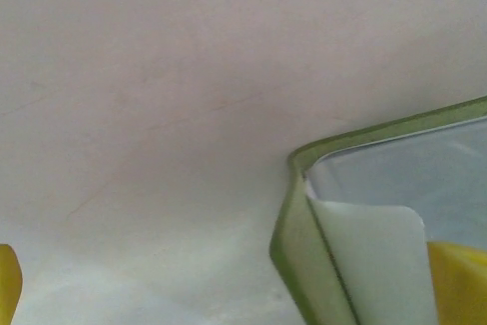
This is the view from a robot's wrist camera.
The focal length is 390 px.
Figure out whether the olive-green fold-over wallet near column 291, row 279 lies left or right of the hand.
right
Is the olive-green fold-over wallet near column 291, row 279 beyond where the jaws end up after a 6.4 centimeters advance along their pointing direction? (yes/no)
No.
